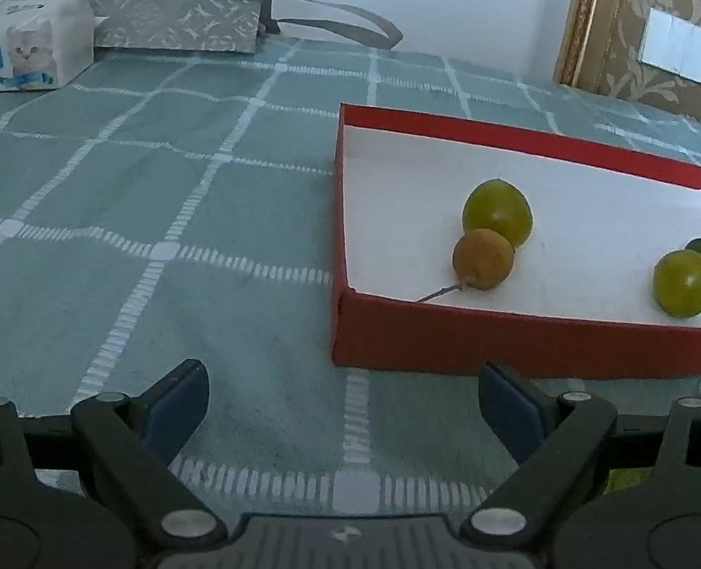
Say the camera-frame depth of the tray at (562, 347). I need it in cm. 18.4 centimeters or so.
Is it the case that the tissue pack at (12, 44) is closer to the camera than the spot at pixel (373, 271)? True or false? False.
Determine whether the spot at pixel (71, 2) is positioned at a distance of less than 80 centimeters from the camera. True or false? True.
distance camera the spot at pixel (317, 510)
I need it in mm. It's about 141 millimeters away.
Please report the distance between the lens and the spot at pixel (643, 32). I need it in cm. About 64.3 centimeters.
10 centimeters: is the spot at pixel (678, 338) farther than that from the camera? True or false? True.
